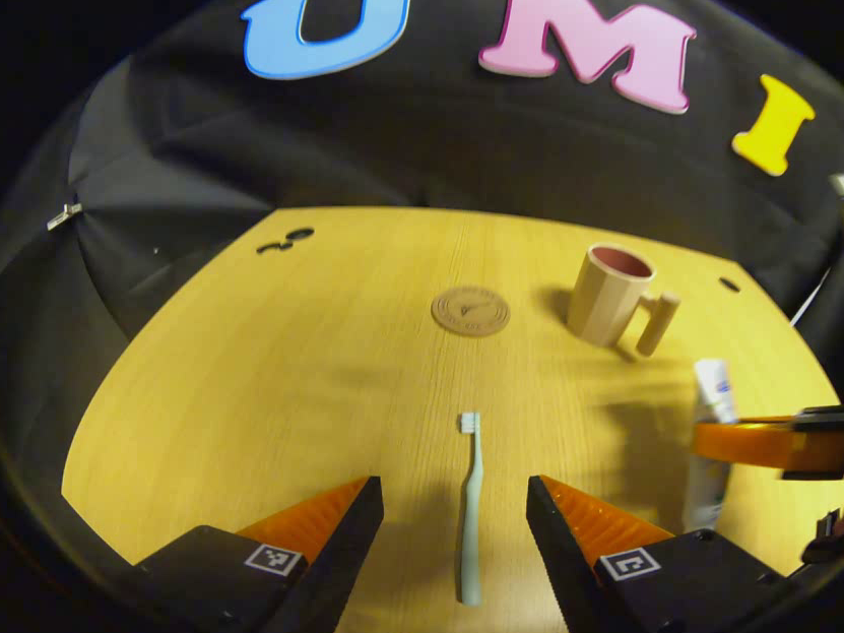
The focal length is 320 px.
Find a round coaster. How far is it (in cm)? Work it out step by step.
Position in the image: (469, 311)
Endpoints: (431, 311), (510, 311)
Size in pixels = 510 - 431 = 79 px
Physical size ~ 9.3 cm
Distance from the camera = focal length * physical size / size in pixels = 320 * 9.3 / 79 = 37.7 cm
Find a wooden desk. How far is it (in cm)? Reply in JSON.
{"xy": [301, 371], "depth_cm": 29.2}
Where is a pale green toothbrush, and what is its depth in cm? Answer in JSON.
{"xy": [469, 508], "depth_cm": 21.0}
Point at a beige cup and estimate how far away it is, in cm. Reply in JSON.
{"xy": [608, 293], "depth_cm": 30.0}
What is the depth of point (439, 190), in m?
0.55
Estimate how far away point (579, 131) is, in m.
0.40
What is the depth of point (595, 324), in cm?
32.9
